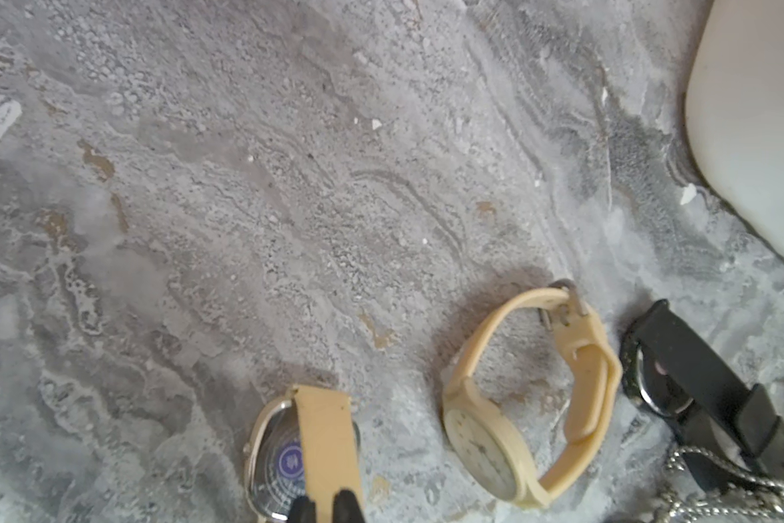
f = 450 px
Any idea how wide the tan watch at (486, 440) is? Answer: 6.1 cm
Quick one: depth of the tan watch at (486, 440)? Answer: 13.1 cm
